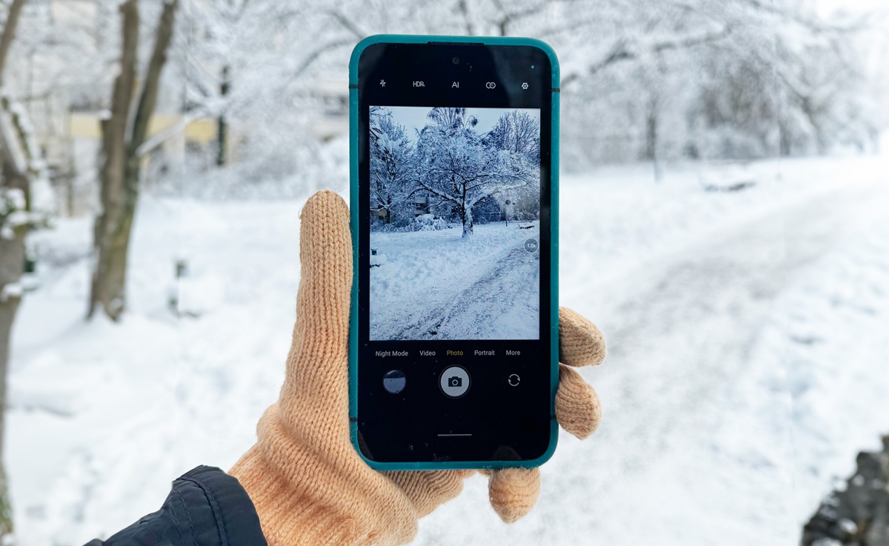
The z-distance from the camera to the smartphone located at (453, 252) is 317 mm.
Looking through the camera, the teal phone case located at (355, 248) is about 313 mm away.
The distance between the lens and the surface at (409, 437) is 315 mm.
